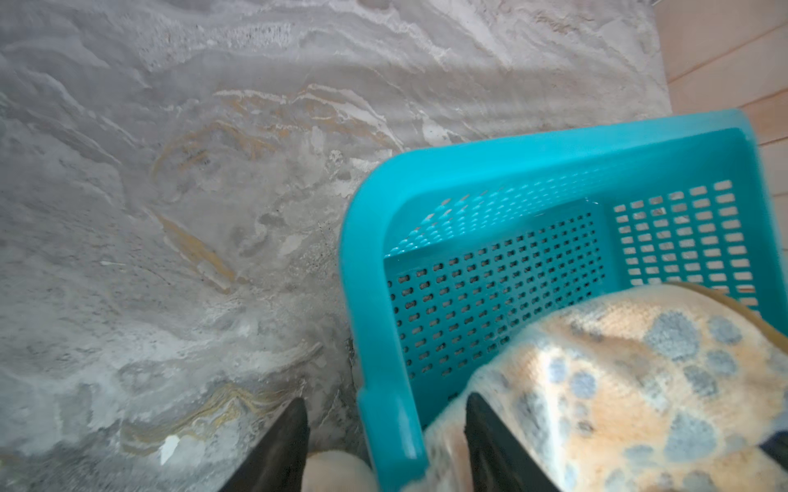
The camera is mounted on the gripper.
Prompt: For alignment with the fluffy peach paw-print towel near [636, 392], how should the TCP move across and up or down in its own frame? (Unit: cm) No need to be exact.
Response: 13 cm right / 4 cm down

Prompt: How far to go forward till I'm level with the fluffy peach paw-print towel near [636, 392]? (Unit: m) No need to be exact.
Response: About 0.04 m

